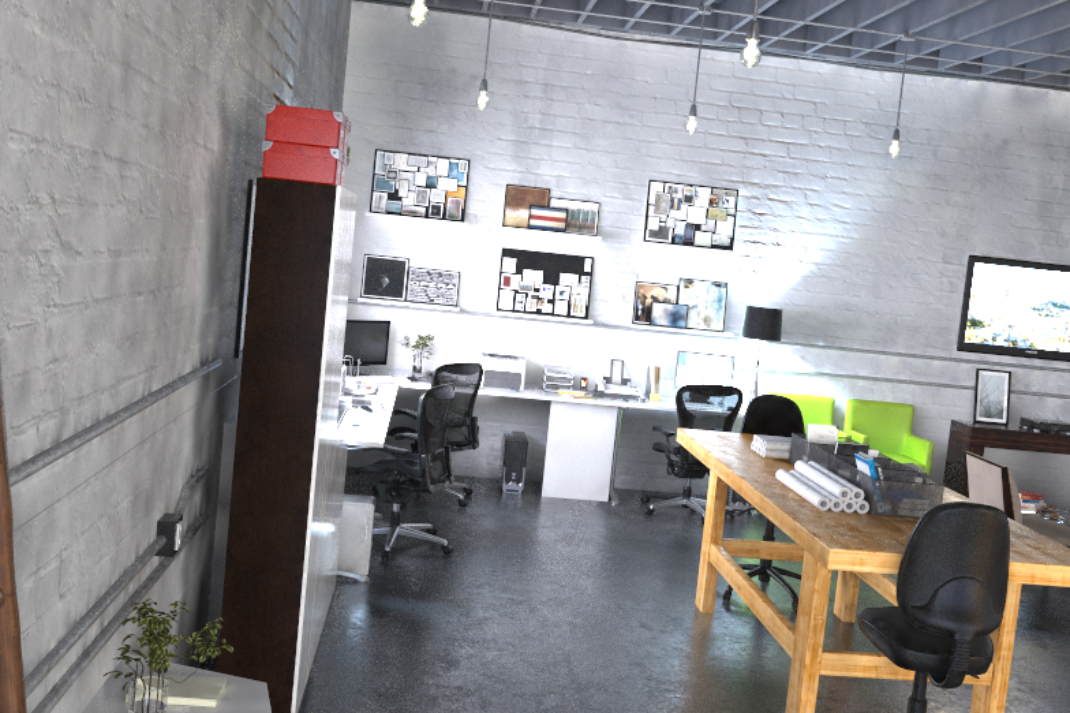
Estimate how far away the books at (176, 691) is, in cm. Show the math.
Edges: (126, 689), (224, 689)
Real size ≈ 28.2 cm
Size in pixels = 224 − 126 = 98 px
Focal length ≈ 1210 px
Distance from the camera = focal length × real size ÷ size in pixels = 1210 × 28.2 ÷ 98 = 348.2 cm
